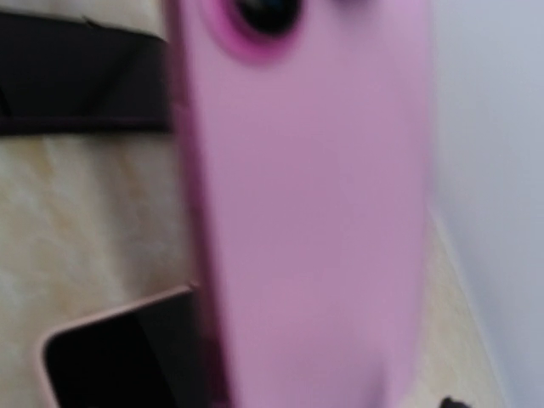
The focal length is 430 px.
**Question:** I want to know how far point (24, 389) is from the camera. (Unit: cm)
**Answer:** 15.7

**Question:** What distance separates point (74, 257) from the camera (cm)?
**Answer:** 19.8

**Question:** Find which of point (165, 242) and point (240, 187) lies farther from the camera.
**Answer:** point (165, 242)

